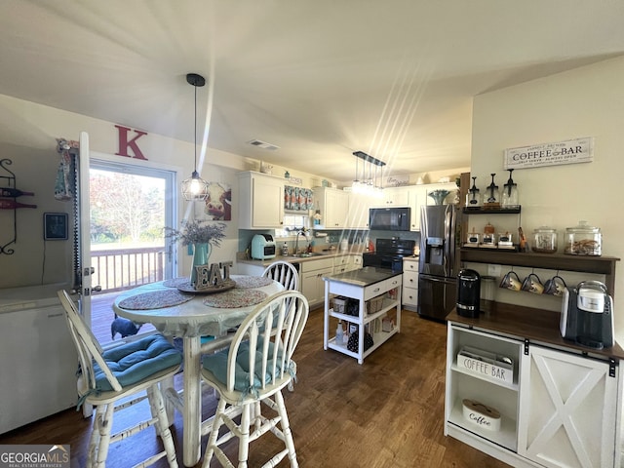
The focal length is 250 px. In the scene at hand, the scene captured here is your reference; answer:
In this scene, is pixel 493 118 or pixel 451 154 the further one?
pixel 451 154

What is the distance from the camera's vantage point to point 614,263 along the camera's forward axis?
145 centimetres

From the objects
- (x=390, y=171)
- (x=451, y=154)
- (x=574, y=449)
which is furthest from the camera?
(x=390, y=171)

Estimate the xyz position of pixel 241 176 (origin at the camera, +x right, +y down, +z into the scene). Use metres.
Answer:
(-1.07, -0.86, 3.77)

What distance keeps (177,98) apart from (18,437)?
105 inches

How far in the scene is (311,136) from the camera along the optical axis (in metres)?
2.90

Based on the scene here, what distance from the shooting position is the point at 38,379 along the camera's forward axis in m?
1.74

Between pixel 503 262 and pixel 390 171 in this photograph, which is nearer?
pixel 503 262

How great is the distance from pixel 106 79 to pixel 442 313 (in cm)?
451

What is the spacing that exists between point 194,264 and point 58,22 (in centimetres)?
150

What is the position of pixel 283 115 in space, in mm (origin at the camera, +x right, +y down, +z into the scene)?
(-277, -1141, 2393)

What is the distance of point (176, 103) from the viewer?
2.19 metres

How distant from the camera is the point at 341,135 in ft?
9.36

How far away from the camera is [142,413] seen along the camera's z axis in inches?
73.8

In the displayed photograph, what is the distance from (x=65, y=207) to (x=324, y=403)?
2.91 m

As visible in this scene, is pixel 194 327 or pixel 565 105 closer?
pixel 194 327

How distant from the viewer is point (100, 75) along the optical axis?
1773 millimetres

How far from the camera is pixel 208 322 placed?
1.34 m

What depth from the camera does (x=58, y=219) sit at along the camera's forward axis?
2.28 m

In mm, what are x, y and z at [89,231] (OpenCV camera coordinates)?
(-1572, -17, 1752)

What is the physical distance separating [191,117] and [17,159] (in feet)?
4.72

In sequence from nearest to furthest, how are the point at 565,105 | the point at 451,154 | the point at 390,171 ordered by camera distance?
the point at 565,105 < the point at 451,154 < the point at 390,171

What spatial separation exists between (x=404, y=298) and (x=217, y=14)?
4261 millimetres
